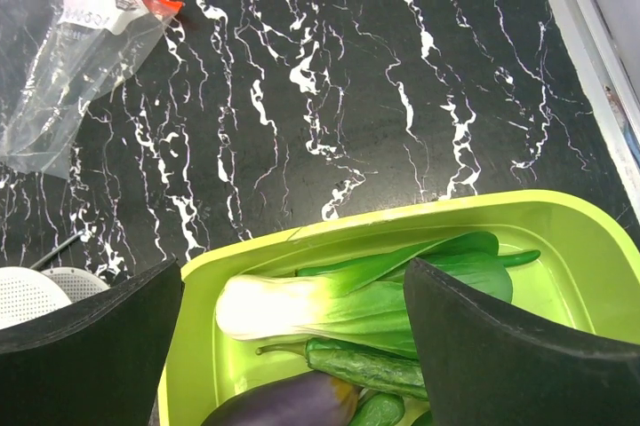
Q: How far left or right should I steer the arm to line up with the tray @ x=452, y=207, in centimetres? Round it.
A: 11 centimetres right
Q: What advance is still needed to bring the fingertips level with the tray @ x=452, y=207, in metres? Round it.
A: about 0.10 metres
